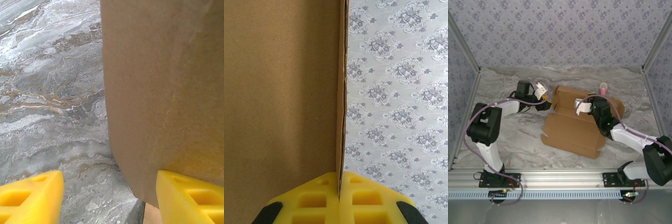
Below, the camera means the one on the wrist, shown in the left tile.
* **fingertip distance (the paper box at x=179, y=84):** 6.0 cm
